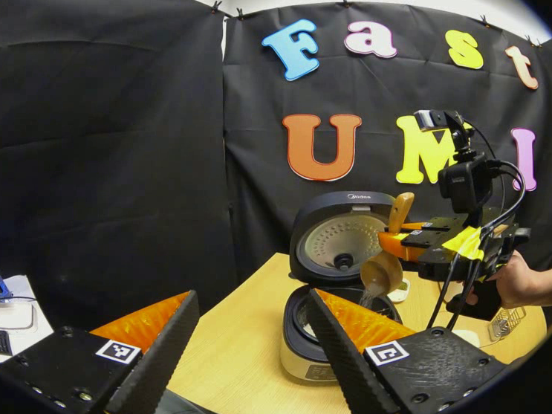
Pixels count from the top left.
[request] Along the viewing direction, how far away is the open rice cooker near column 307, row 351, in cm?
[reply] 29.9 centimeters.
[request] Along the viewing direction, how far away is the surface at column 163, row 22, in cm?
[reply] 58.1 centimeters.
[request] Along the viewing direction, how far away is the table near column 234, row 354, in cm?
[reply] 40.2 centimeters.
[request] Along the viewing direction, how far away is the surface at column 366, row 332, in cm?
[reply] 9.2 centimeters.
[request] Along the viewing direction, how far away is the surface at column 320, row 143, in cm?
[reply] 88.3 centimeters.
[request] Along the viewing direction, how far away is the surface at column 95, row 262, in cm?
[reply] 60.7 centimeters.
